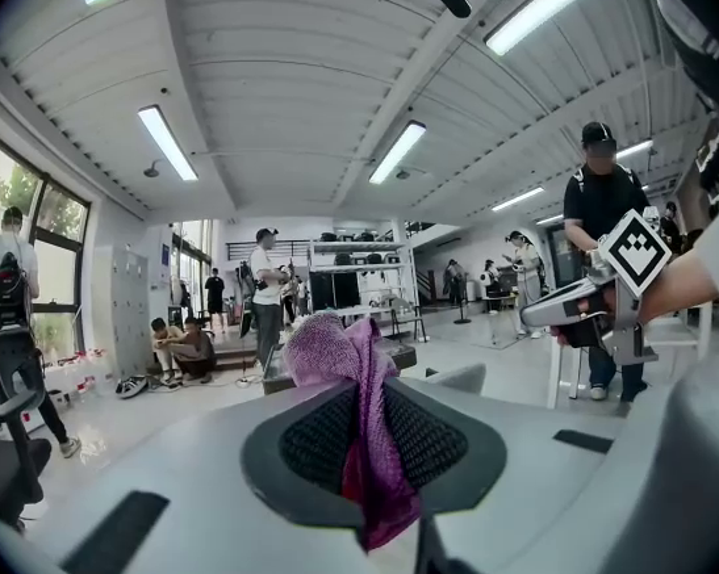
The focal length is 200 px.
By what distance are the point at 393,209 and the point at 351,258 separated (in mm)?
1632

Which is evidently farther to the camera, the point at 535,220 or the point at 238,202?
the point at 535,220

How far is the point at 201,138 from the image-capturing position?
149.0 centimetres

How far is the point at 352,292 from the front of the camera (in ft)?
8.970

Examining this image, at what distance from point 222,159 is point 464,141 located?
3401 mm

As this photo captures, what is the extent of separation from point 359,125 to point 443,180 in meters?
2.103

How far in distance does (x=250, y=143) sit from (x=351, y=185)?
1653 mm

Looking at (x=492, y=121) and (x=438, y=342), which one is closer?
(x=492, y=121)

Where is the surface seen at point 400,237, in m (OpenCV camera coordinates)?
(0.894, -1.100, 4.224)

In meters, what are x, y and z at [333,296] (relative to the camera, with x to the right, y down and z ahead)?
(-0.347, 0.123, 2.606)

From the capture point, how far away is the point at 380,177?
8.479 ft

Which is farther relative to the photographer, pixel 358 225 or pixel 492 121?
pixel 358 225

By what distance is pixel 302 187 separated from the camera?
323.0cm

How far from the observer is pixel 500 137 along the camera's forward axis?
2.047m

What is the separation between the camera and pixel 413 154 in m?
2.556

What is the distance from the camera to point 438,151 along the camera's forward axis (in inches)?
97.74

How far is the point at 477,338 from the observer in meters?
2.965

